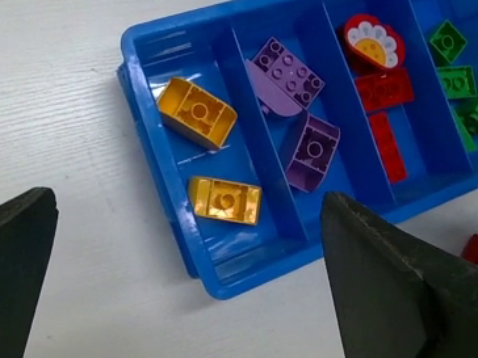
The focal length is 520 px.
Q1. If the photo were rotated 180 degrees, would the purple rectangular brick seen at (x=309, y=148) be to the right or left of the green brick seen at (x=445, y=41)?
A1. right

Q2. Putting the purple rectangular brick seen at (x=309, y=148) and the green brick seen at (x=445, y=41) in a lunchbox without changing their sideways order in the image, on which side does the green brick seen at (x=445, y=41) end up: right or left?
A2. right

